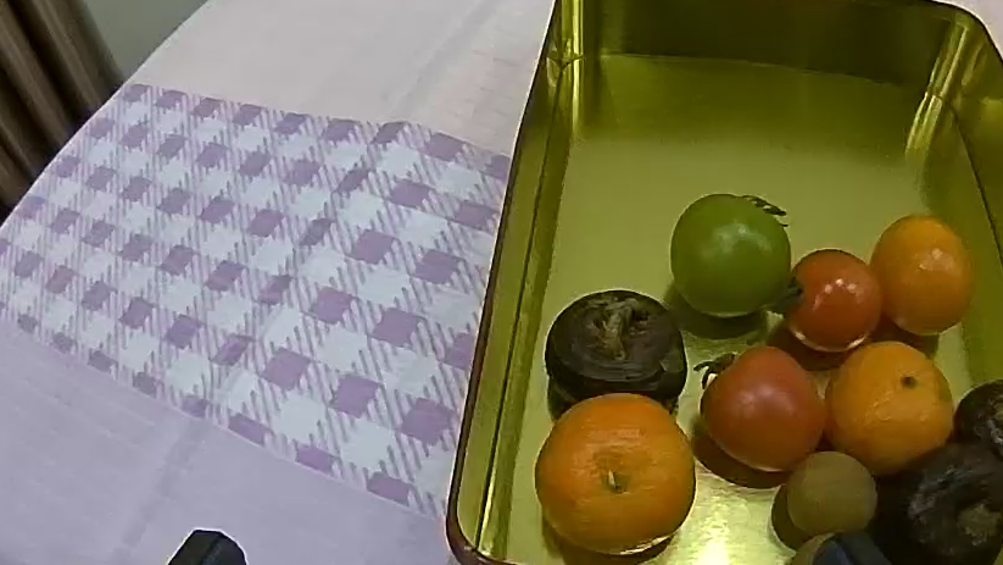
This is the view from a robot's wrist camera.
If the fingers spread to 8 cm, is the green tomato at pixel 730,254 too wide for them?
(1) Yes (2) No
2
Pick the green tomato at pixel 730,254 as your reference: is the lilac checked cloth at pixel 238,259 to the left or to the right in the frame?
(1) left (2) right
1
